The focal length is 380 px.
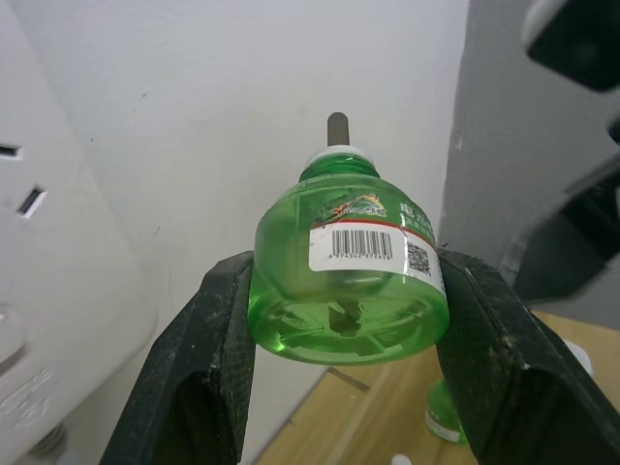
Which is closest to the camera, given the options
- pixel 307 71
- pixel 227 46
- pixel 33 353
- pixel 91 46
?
pixel 33 353

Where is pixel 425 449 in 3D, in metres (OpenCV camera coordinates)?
(0.089, 0.168, 0.291)

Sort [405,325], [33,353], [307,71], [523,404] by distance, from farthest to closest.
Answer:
[307,71] → [33,353] → [405,325] → [523,404]

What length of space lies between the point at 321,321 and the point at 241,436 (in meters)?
0.03

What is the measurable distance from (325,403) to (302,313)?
0.30m

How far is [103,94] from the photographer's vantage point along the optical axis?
0.16 m

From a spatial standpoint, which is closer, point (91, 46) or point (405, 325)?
point (405, 325)

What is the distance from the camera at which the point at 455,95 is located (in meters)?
0.57

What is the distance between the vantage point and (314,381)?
14.11 inches

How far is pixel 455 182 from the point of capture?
0.62 metres

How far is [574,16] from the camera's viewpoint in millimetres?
131

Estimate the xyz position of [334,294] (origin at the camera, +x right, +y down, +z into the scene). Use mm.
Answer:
(4, 11, 70)

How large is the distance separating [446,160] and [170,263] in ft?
1.74

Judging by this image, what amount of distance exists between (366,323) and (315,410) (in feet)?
0.94

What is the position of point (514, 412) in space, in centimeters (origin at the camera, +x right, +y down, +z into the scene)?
(3.3, 2.9, 6.1)

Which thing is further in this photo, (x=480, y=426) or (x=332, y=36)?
(x=332, y=36)

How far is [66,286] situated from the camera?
12.1 cm

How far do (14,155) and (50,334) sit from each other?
0.06 metres

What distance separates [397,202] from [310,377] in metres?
0.30

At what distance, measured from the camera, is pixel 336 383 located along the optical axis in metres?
0.36

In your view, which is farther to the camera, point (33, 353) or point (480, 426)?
point (33, 353)

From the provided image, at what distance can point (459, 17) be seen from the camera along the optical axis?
0.50 metres

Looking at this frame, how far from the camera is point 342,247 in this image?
0.07m
